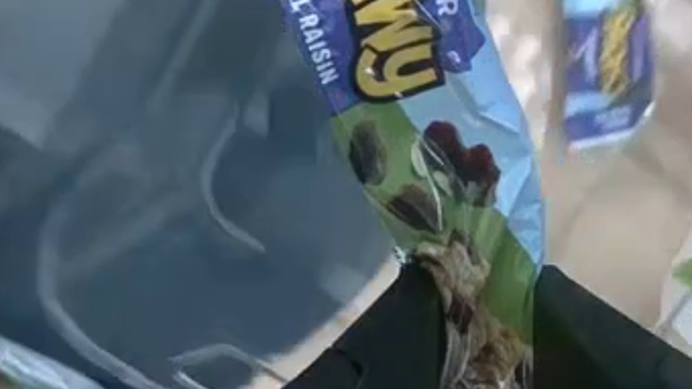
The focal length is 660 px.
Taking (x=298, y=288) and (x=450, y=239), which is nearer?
(x=450, y=239)

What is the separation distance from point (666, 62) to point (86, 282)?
0.26 metres

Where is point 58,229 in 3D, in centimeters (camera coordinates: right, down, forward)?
(-11.8, 1.4, 28.7)

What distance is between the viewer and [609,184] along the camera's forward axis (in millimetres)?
272

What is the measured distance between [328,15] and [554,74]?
19.7 centimetres

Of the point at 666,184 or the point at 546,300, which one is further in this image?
the point at 666,184

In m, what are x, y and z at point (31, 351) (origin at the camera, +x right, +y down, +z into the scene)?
(-0.134, 0.067, 0.299)

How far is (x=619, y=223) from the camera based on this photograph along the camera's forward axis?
27.6cm

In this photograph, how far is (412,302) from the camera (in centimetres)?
8.9

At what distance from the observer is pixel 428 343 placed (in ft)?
0.27

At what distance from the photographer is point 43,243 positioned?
0.947 feet

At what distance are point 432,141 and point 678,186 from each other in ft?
0.74

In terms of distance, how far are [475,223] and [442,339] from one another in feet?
0.06

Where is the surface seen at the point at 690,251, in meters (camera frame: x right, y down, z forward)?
(0.150, 0.025, 0.274)

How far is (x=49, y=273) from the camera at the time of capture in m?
0.29

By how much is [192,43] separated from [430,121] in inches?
7.82

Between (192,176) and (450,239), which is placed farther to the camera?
(192,176)

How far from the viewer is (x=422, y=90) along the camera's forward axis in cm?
8.8

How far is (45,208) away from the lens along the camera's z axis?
285 mm

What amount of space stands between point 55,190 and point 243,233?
0.255ft

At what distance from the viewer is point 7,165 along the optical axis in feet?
0.93
